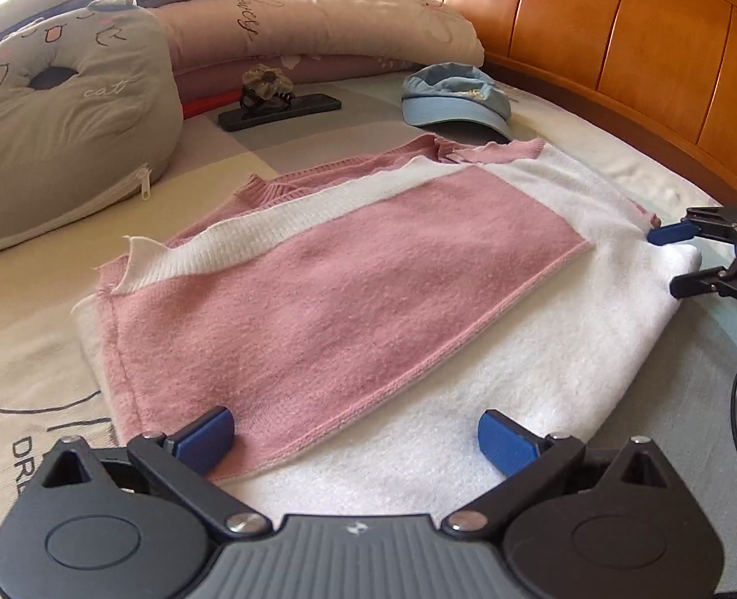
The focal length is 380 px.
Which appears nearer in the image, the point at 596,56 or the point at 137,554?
the point at 137,554

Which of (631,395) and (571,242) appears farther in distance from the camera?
(571,242)

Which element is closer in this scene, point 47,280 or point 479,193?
point 47,280

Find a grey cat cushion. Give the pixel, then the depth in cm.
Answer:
(63,128), 28.6 cm

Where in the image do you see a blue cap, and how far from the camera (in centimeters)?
(454, 99), 46.5 centimeters

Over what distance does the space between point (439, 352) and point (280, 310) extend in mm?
85

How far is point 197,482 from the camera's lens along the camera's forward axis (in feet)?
0.234

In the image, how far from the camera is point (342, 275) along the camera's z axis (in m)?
0.213

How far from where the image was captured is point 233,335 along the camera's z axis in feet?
0.589

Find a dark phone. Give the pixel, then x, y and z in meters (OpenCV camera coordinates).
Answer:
(281,110), at (-0.114, -0.255, 0.451)

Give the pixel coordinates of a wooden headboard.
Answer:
(637, 67)

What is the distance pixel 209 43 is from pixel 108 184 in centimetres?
35.7

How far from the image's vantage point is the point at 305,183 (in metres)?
0.296

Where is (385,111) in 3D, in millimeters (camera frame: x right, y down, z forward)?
(25, -261, 477)

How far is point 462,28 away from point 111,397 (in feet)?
3.350

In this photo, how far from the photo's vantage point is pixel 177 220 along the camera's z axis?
0.872ft

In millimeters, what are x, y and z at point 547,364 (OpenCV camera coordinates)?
(95, 33, 180)

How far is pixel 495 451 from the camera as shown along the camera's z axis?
0.123 meters

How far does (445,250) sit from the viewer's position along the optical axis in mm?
238

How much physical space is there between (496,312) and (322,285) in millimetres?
99

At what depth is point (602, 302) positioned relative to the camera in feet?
0.726
